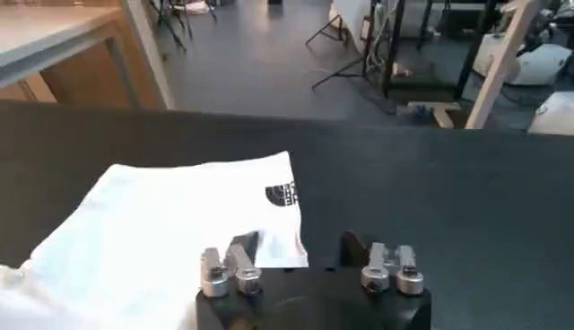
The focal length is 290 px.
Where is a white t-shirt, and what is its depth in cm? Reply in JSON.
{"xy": [153, 233], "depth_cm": 23.2}
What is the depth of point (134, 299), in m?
0.191
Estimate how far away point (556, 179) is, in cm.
26.5
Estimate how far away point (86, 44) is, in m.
0.779
